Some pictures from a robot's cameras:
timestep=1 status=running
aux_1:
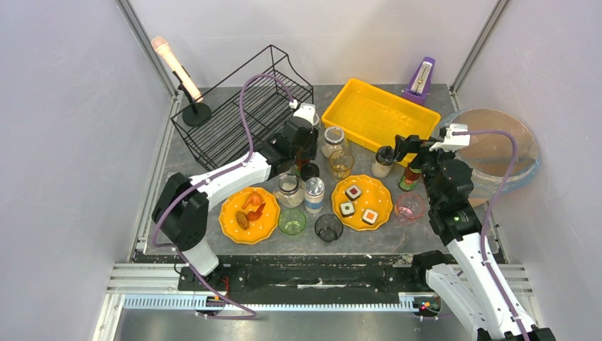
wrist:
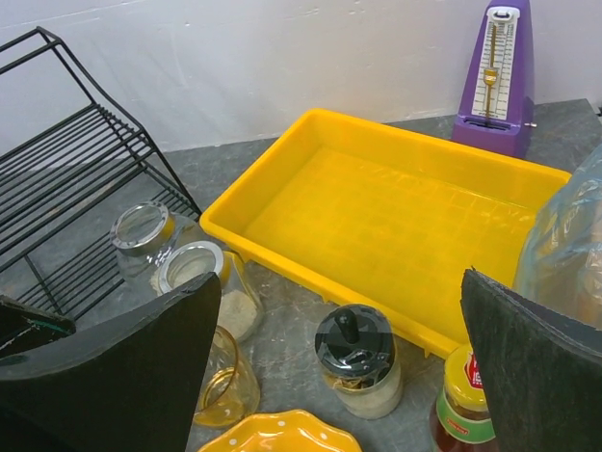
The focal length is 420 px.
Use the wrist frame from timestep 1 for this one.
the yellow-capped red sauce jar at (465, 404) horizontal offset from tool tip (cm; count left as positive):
-6.4
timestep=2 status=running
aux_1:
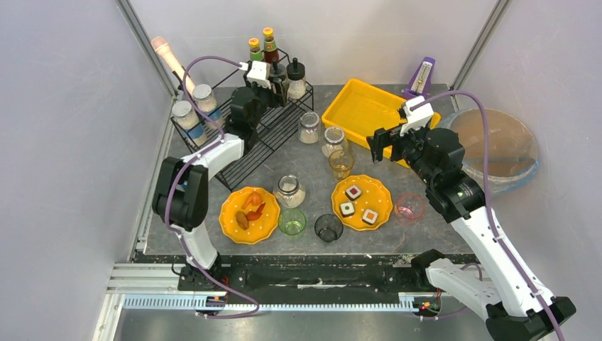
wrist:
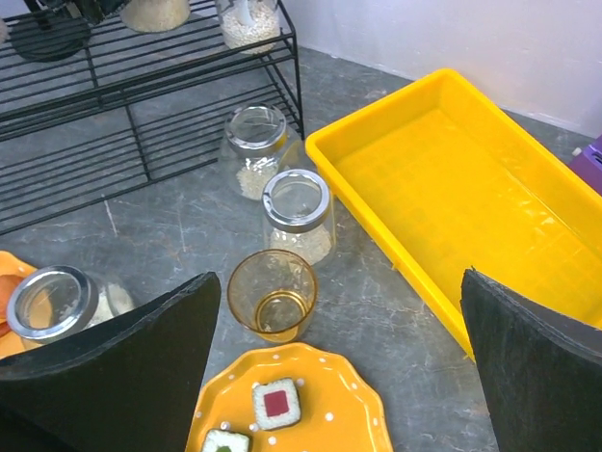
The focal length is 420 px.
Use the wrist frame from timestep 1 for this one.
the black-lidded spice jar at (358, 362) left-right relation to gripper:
right
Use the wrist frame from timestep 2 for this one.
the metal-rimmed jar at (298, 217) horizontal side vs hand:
left
